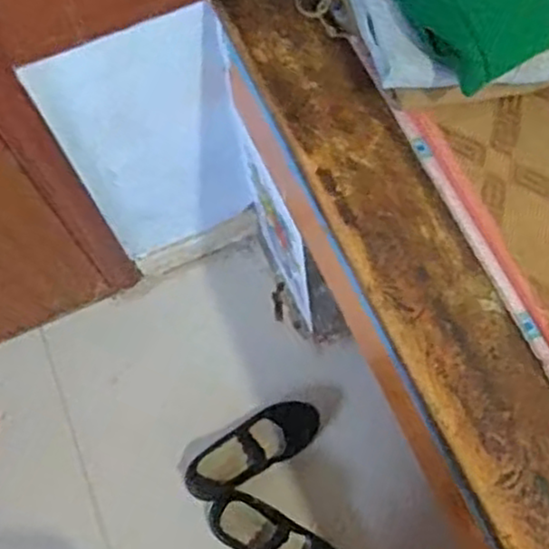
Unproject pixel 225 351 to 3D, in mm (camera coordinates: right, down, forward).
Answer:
(-89, 140, 1377)

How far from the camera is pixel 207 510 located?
1226mm

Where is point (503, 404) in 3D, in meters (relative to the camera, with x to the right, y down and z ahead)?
(0.207, 0.117, 0.655)

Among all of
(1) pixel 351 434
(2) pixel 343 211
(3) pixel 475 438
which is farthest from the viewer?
(1) pixel 351 434

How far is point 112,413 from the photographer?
1.35 metres

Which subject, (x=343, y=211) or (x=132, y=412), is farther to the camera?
(x=132, y=412)

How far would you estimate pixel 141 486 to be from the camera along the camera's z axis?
1284 millimetres

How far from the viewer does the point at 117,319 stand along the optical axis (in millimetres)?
1409

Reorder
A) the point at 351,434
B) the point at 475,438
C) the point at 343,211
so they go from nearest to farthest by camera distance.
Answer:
the point at 475,438, the point at 343,211, the point at 351,434

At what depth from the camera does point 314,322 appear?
136.3 centimetres

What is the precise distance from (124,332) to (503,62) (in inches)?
36.67

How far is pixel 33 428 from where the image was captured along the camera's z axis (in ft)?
4.31

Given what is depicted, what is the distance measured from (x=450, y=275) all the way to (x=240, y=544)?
2.243ft

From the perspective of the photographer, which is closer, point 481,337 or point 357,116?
point 481,337

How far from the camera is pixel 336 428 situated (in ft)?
4.30

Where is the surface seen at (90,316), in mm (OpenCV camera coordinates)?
(-342, 76, 1405)

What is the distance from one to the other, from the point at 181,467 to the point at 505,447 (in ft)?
2.46

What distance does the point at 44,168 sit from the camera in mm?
1059

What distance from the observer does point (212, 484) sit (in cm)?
123.6

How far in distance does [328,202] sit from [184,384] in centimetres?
72.1

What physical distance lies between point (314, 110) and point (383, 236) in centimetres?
17.4

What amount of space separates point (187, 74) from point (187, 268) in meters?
0.52
